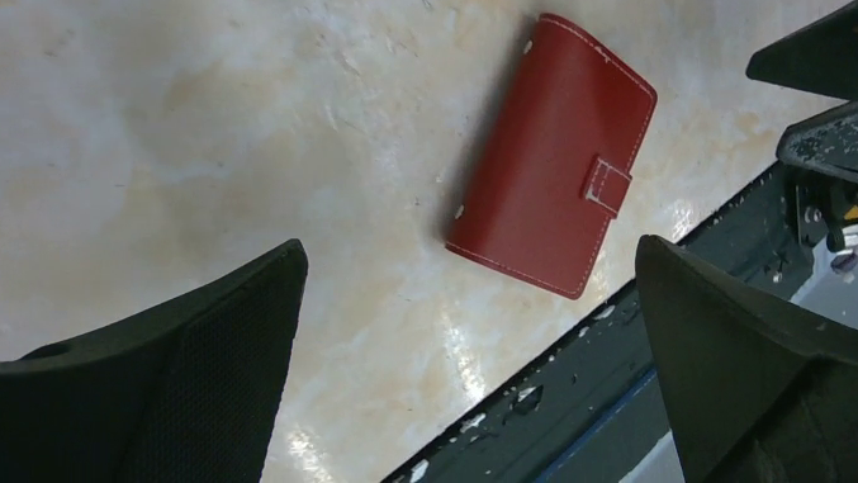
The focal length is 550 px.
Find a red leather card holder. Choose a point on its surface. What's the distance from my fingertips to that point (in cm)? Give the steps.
Where the fingertips would meet: at (474, 250), depth ≈ 14.9 cm
Red leather card holder: at (549, 185), depth ≈ 22.5 cm
Ahead = object depth − fingertip depth = 22.5 − 14.9 = 7.6 cm
Right of the fingertips ≈ 3.1 cm
Down from the fingertips ≈ -1.7 cm
Total distance = √(ahead² + right² + down²) = √(7.6² + 3.1² + (-1.7)²) = 8.4 cm
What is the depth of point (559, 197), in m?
0.229
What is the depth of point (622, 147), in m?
0.247
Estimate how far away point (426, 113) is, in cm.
21.2
